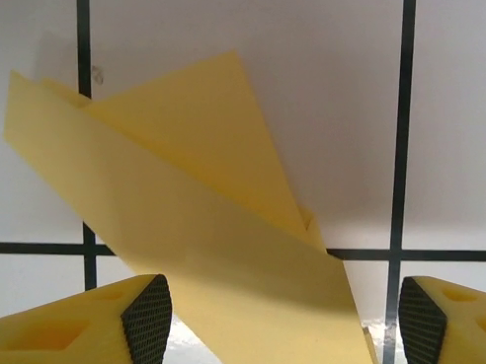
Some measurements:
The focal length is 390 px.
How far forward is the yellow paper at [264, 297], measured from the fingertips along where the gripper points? 2.2 cm
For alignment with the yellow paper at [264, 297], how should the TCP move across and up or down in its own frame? Left by 0.6 cm, down by 2.4 cm
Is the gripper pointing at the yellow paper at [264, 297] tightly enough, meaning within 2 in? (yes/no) Yes
